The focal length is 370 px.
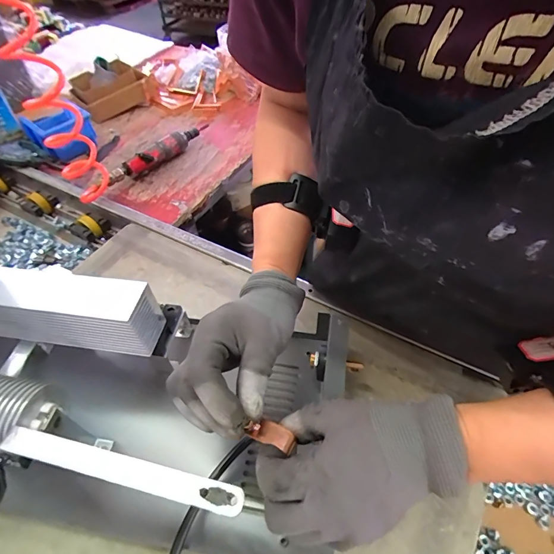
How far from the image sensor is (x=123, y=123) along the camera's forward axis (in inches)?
36.57

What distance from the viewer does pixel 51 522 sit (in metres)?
0.35

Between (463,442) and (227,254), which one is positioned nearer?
(463,442)

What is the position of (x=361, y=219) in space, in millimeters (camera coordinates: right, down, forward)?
(52, -36, 225)

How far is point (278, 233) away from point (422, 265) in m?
0.13

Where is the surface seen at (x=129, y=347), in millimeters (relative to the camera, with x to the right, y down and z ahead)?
(-147, 70, 363)

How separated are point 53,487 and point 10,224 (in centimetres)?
61.7

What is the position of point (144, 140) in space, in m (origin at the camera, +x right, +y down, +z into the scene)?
(-0.310, -0.318, 0.852)

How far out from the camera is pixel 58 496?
1.188ft

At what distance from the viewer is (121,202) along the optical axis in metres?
0.69

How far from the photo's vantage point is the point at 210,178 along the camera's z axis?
28.89 inches

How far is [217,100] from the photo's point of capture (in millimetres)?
950

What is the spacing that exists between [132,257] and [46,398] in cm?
29.2

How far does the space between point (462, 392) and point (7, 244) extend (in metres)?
0.82

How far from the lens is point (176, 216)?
0.65 m

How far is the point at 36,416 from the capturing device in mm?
320

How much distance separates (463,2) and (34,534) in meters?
0.51

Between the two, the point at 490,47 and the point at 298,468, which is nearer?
the point at 490,47

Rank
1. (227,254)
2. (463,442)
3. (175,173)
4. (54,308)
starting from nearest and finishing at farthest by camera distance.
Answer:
1. (463,442)
2. (54,308)
3. (227,254)
4. (175,173)

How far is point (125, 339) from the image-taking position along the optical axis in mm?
351

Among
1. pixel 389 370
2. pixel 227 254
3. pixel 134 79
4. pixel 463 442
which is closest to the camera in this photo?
pixel 463 442

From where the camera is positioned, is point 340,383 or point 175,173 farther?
point 175,173

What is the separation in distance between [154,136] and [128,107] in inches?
6.32
